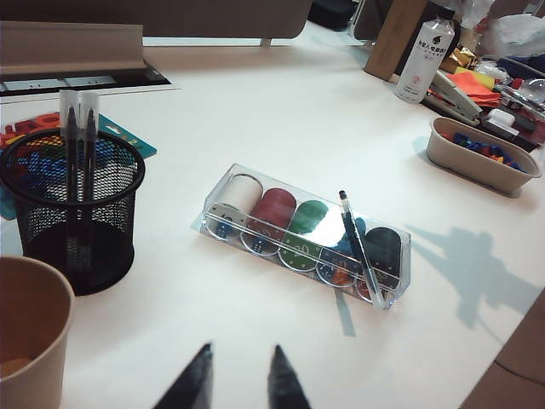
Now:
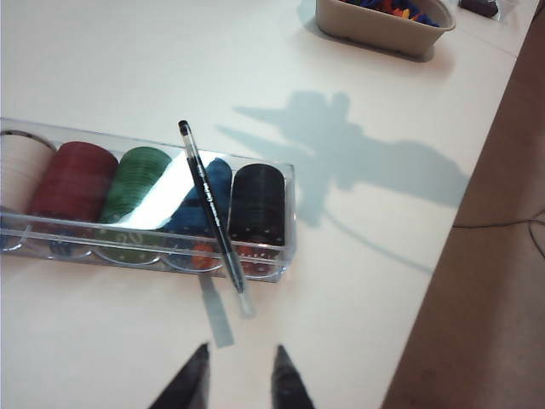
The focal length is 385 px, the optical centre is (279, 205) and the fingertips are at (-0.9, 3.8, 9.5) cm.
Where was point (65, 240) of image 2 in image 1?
[266, 239]
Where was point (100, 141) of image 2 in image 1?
[292, 190]
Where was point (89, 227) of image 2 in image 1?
[285, 232]
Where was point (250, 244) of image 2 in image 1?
[380, 270]
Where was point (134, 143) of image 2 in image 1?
[312, 196]
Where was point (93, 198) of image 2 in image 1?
[287, 219]
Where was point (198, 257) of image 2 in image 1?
[339, 274]
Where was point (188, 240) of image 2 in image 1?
[340, 258]
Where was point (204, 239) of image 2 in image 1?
[350, 259]
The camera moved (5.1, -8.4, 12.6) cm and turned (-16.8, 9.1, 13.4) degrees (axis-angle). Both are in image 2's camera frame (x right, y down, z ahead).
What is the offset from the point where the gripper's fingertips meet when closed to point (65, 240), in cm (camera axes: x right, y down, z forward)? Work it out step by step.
Same point in image 1: (266, 239)
Lens distortion: small
Without the rotation = (266, 239) rotated by (16.8, -9.1, -13.4) degrees = (198, 135)
Shift in x = 198 − 65 = 133 px
Pixels from centre = 198 − 279 = -81 px
Depth = (focal length × move right − pixels from centre × move ahead) ÷ shift = (385 × 5.1 − (-81) × 12.6) ÷ 133 = (1963.5 − (-1020.6)) ÷ 133 = 2984.1 ÷ 133 = 22.4 cm
Right of the camera = (x − centre x) × depth ÷ focal length = (65 − 279) × 22.4 ÷ 385 = -12.5 cm
Down from the camera = (y − centre y) × depth ÷ focal length = (240 − 205) × 22.4 ÷ 385 = 2.0 cm
From the fingertips = (right, down, depth) − fingertips = (-12.5, 2.0, 22.4) − (-0.9, 3.8, 9.5) = (-11.6, -1.8, 12.9) cm
If I closed now, would that point be between the fingertips? no
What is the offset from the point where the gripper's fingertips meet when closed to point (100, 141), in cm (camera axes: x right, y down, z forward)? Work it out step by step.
Same point in image 1: (292, 190)
Lens distortion: small
Without the rotation = (292, 190) rotated by (16.8, -9.1, -13.4) degrees = (212, 77)
Shift in x = 212 − 100 = 112 px
Pixels from centre = 212 − 279 = -67 px
Depth = (focal length × move right − pixels from centre × move ahead) ÷ shift = (385 × 5.1 − (-67) × 12.6) ÷ 112 = (1963.5 − (-844.2)) ÷ 112 = 2807.7 ÷ 112 = 25.1 cm
Right of the camera = (x − centre x) × depth ÷ focal length = (100 − 279) × 25.1 ÷ 385 = -11.7 cm
Down from the camera = (y − centre y) × depth ÷ focal length = (141 − 205) × 25.1 ÷ 385 = -4.2 cm
From the fingertips = (right, down, depth) − fingertips = (-11.7, -4.2, 25.1) − (-0.9, 3.8, 9.5) = (-10.8, -8.0, 15.6) cm
If I closed now, would that point be between the fingertips? no
